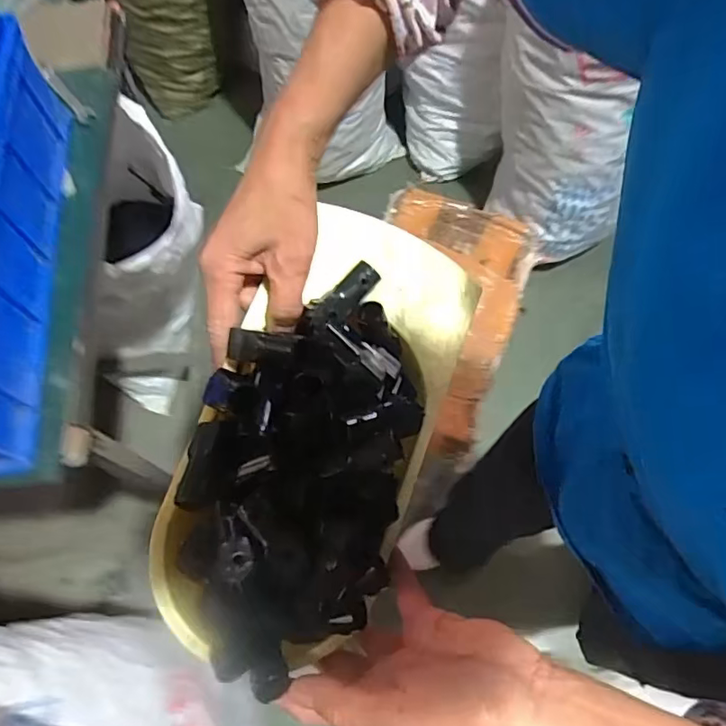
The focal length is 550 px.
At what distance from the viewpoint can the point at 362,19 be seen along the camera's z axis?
0.306 m

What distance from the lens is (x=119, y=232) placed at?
1226 millimetres

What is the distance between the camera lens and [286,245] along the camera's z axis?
32.5 cm

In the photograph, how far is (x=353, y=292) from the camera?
0.347 metres

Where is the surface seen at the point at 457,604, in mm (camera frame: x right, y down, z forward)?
(226, 580, 1327)

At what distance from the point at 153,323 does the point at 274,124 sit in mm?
1001

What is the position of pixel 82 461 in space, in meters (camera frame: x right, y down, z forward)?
(-0.295, 0.104, 0.582)

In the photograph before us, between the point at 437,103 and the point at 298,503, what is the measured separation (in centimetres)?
151.6

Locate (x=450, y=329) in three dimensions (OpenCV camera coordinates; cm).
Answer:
(6.0, -2.3, 37.7)

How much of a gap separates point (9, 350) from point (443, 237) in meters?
0.595

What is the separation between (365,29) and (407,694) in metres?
0.343

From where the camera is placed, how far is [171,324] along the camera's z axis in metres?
1.239

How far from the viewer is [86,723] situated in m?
0.591

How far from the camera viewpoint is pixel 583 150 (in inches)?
47.73

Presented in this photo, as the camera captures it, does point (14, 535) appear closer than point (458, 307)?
No

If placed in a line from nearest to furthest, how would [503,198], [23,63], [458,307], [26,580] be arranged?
[458,307]
[23,63]
[26,580]
[503,198]

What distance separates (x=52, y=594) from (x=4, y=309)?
76.1 centimetres

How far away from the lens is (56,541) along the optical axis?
1.206m

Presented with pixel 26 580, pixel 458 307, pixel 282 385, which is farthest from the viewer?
pixel 26 580

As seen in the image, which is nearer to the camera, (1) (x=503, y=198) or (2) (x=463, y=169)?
(1) (x=503, y=198)

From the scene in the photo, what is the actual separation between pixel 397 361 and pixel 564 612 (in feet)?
3.980

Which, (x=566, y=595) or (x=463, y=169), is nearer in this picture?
(x=566, y=595)

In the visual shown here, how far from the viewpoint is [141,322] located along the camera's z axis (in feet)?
3.990
